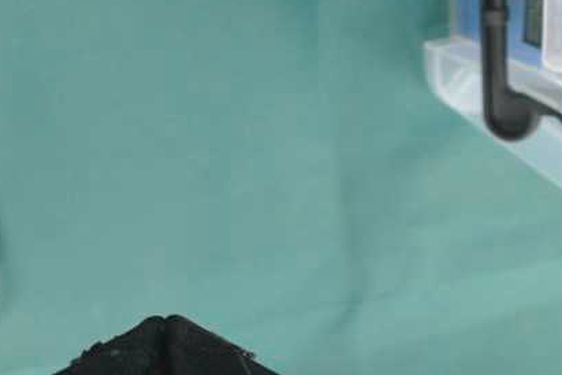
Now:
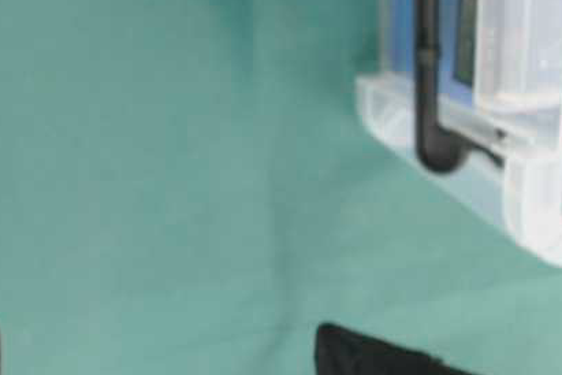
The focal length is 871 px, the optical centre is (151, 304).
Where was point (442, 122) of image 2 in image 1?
[511, 86]
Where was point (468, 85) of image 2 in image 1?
[537, 47]
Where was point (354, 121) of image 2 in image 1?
[423, 87]
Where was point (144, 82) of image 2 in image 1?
[205, 56]
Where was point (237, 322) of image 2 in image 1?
[304, 296]
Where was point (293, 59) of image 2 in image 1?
[358, 27]
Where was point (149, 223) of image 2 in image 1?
[213, 198]
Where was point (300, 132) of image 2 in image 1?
[366, 101]
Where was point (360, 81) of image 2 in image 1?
[428, 47]
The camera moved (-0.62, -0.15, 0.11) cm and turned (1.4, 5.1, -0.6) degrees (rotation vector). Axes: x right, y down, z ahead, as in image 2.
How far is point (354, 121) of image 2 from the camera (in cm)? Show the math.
Match in image 1: (423, 87)
Lens distortion: small
Without the rotation = (423, 87) rotated by (-1.4, -5.1, 0.6) degrees = (341, 117)
Parallax in x = 341 - 354 = -13 px
Pixels from centre = 341 - 151 = 190 px
Depth = (focal length × move right - pixels from centre × move ahead) / parallax = (871 × (-0.62) - 190 × 0.11) / (-13) = (-540.02 - 20.9) / (-13) = -560.92 / (-13) = 43.1 cm
